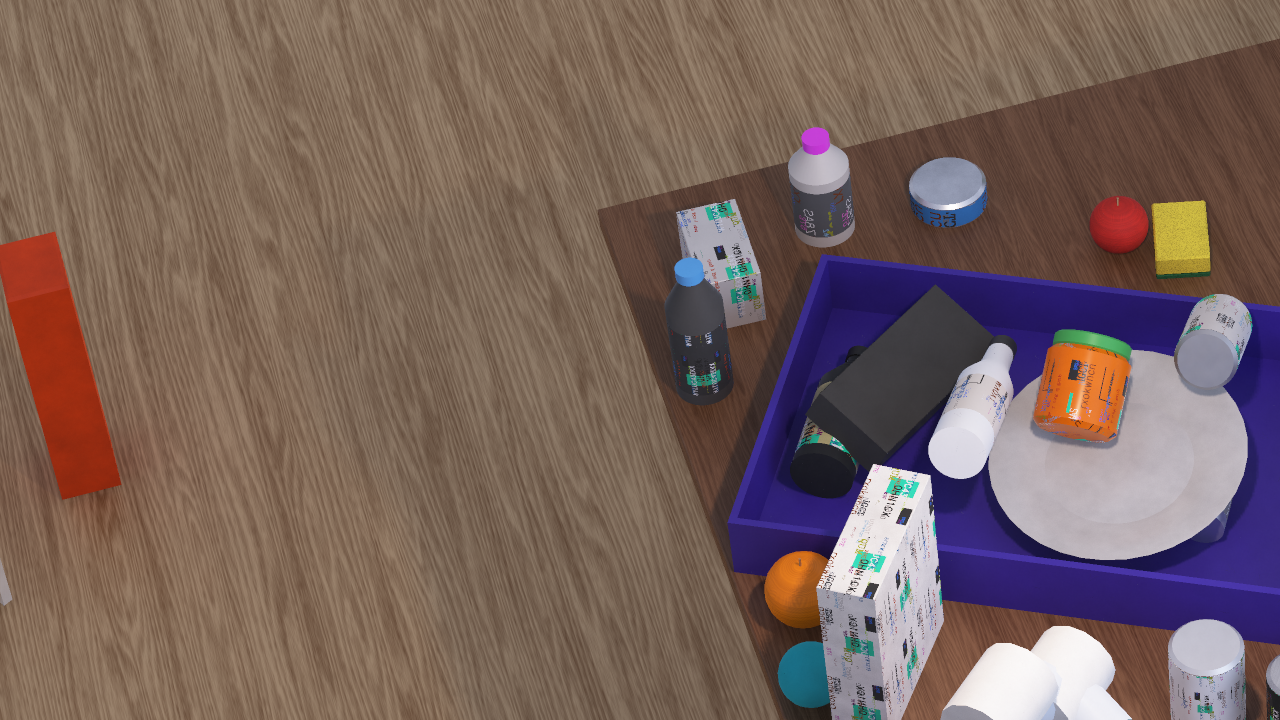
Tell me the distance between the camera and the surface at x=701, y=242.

5.14m.

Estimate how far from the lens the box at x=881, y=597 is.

4.58m.

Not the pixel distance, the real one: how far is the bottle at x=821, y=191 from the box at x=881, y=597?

0.72m.

